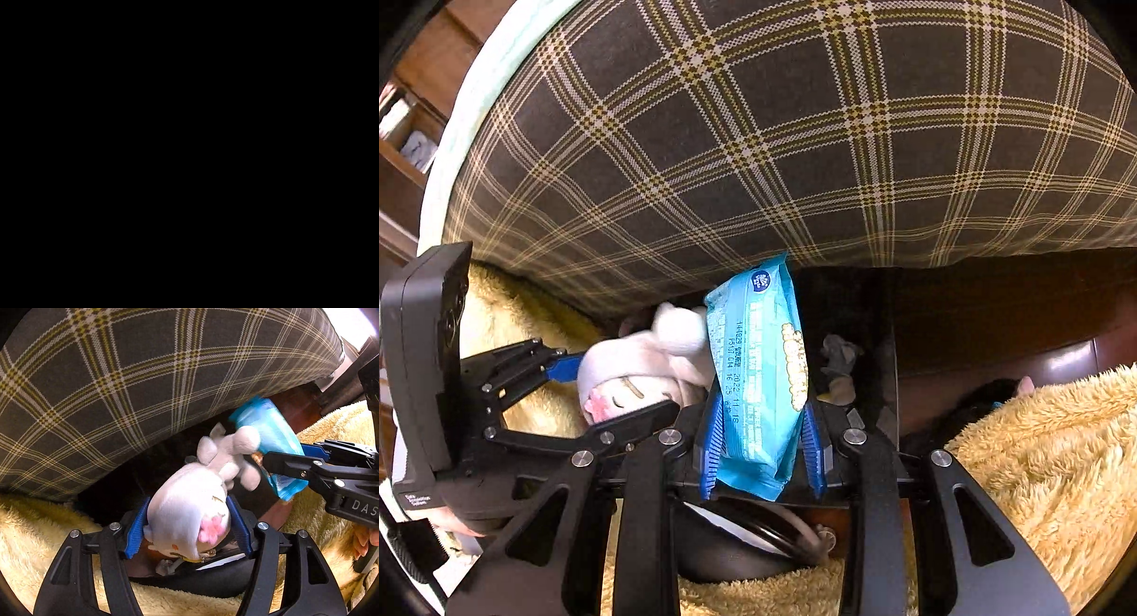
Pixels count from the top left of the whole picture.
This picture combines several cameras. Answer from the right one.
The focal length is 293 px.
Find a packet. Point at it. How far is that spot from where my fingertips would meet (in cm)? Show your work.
Where the fingertips would meet: at (758, 392), depth ≈ 12.9 cm
Packet: at (758, 331), depth ≈ 10.3 cm
Ahead = object depth − fingertip depth = 10.3 − 12.9 = -2.6 cm
Right of the fingertips ≈ -0.1 cm
Down from the fingertips ≈ -3.0 cm
Total distance = √(ahead² + right² + down²) = √((-2.6)² + (-0.1)² + (-3.0)²) = 4.0 cm
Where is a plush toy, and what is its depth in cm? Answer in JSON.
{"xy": [643, 364], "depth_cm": 14.7}
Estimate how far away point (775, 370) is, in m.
0.097
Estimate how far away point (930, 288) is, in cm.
29.3
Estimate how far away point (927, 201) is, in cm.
11.7
